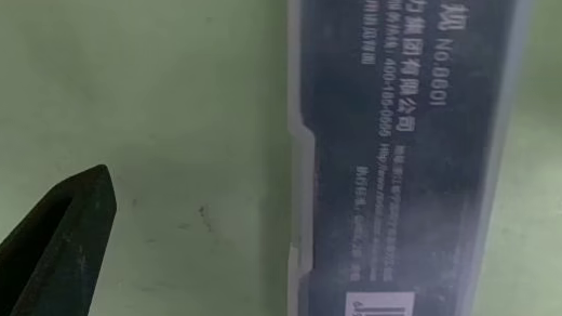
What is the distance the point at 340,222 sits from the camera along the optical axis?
0.402 feet

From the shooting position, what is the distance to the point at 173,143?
13.3 cm

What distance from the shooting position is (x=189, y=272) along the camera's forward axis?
0.148 metres

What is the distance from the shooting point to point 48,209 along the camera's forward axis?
10.6cm

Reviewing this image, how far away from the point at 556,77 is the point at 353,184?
41mm

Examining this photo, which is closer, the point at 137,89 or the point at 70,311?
the point at 70,311

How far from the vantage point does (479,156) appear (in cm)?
11.5

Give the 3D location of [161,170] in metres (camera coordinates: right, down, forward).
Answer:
(-0.023, 0.003, 0.136)

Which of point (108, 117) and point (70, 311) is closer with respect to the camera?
point (70, 311)

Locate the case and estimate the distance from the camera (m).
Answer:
(397,192), 0.119 m

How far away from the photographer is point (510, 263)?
0.470ft

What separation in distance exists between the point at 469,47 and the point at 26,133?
8.1cm

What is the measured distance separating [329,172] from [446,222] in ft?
0.075

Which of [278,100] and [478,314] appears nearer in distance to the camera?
[278,100]

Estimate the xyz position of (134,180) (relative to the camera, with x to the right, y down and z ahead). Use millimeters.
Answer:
(-28, 5, 138)

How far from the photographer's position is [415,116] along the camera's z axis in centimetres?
11.3

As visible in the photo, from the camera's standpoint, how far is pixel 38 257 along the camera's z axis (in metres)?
0.098

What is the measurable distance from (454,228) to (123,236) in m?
0.067
